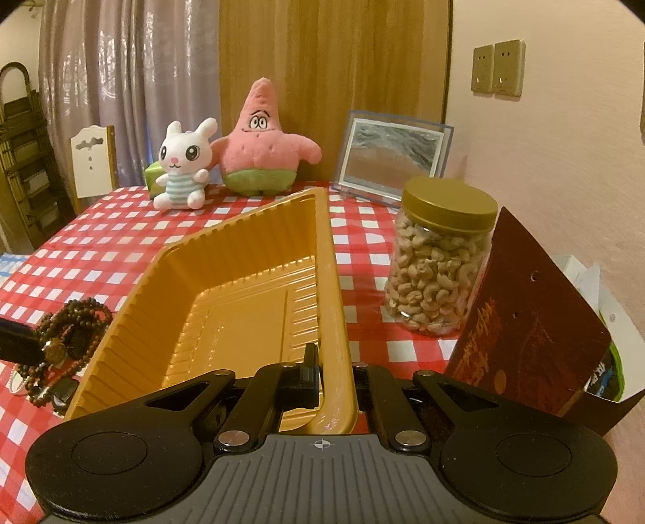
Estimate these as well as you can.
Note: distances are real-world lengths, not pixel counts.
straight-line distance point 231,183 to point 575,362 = 59.8 cm.
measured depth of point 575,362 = 7.1 cm.
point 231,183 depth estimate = 56.1 cm.
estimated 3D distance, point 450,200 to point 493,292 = 12.0 cm.
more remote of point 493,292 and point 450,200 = Point 450,200.
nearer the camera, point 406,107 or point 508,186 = Point 508,186.
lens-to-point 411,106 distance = 54.9 cm.
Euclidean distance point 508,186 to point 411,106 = 32.8 cm.
